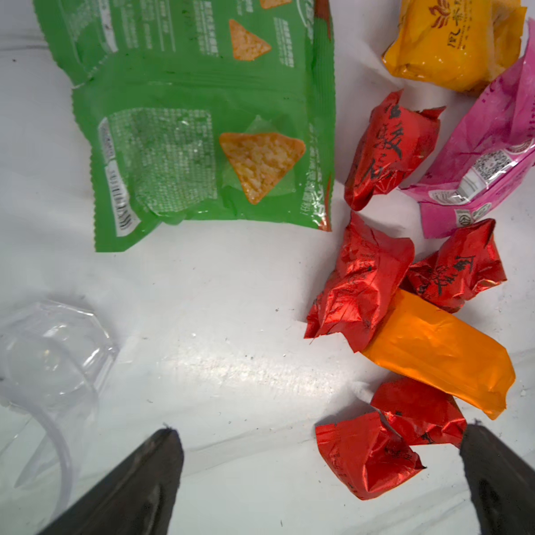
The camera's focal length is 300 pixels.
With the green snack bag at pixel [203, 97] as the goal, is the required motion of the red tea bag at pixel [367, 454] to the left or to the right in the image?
left
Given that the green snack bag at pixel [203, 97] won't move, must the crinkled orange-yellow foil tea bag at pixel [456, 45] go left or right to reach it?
left
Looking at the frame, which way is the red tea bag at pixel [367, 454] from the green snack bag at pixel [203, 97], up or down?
down
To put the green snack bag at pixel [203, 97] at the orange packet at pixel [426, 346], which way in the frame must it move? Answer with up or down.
down
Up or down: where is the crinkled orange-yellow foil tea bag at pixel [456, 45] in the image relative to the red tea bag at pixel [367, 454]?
up
